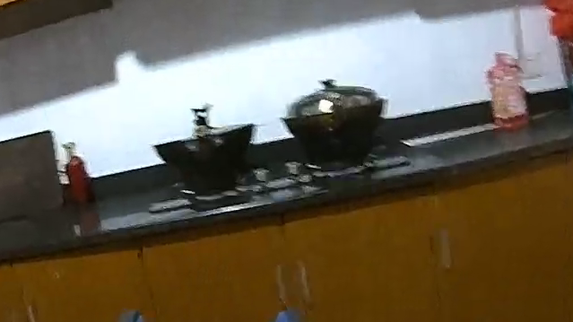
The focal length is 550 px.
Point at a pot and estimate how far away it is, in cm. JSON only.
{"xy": [335, 123], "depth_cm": 152.9}
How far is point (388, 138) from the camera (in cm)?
185.1
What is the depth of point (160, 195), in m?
1.752
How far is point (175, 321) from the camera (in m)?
1.440
